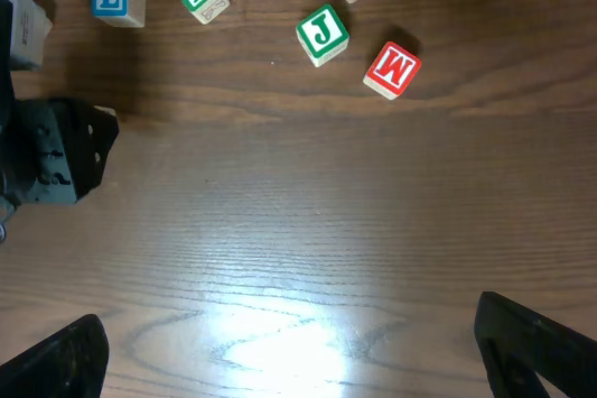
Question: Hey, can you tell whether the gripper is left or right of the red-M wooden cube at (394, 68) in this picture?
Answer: Left.

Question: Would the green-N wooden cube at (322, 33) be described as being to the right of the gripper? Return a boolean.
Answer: True

